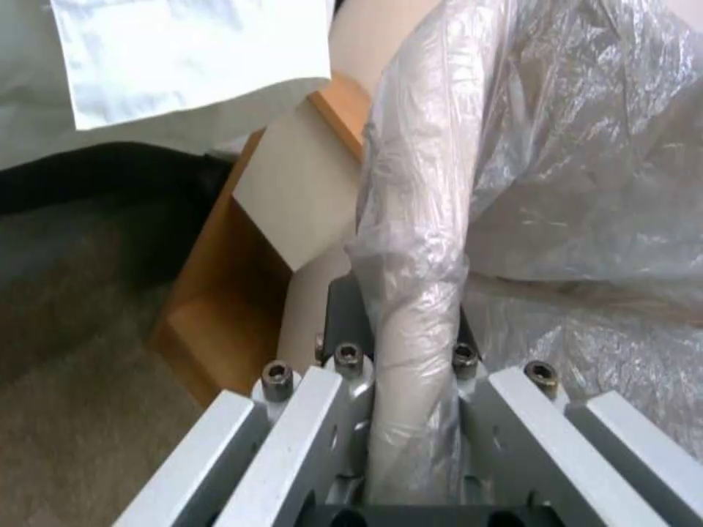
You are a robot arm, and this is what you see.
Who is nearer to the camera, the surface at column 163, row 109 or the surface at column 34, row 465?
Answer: The surface at column 163, row 109
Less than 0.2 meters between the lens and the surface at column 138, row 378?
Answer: No
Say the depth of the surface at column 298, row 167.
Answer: Around 0.450 meters
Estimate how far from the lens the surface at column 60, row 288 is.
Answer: Around 0.531 meters
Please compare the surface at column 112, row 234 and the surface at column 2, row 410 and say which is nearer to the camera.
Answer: The surface at column 2, row 410
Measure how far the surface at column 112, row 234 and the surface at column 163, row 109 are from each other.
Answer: Around 0.576 meters
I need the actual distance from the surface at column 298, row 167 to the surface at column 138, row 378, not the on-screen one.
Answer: Around 0.358 meters
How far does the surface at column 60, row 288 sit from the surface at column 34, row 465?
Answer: Around 0.202 meters
